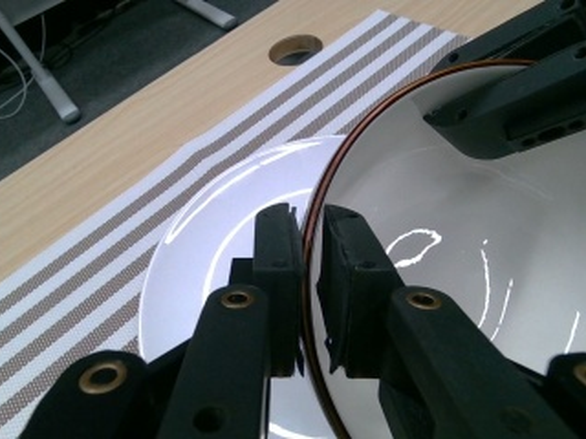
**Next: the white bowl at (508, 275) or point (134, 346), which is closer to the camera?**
The white bowl at (508, 275)

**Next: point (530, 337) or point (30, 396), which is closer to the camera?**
Point (530, 337)

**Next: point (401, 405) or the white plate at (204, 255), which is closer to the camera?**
Point (401, 405)

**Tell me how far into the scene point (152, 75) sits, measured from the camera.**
Roughly 1571mm

